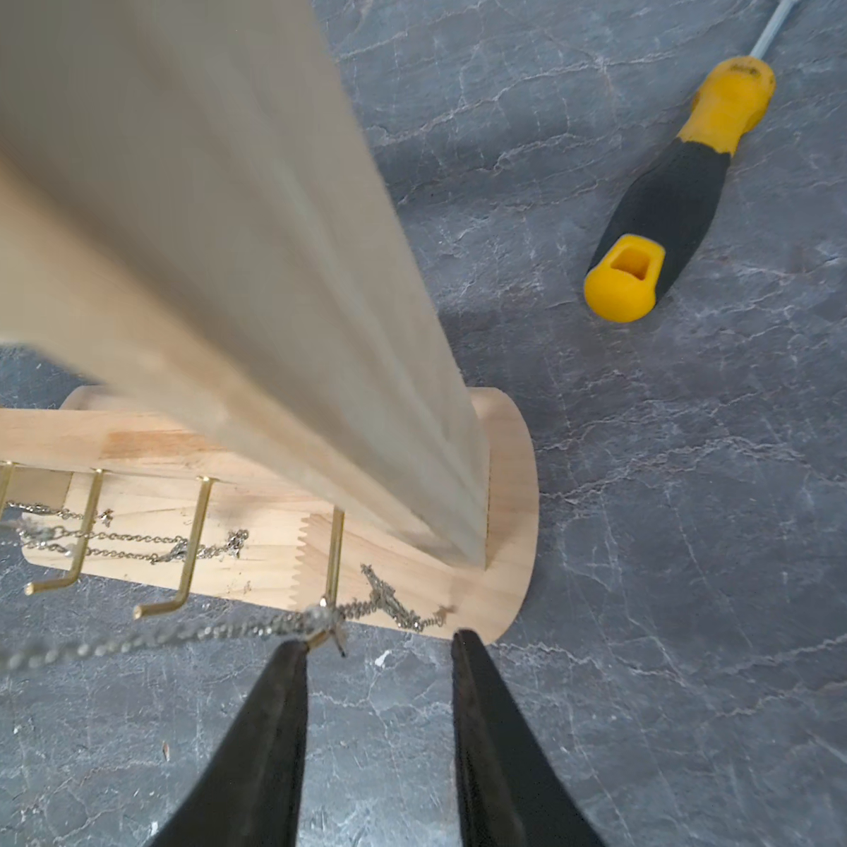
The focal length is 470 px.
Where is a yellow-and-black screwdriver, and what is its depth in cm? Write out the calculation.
Position in the image: (669, 199)
Endpoints: (601, 317), (761, 59)
Size in the image = sqrt((761 - 601)**2 + (317 - 59)**2) = 304 px
Physical size ~ 11.5 cm
Depth = focal length * physical size / size in the image = 470 * 11.5 / 304 = 17.8 cm
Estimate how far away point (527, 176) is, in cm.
23.1
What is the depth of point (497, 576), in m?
0.17
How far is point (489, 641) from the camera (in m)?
0.17
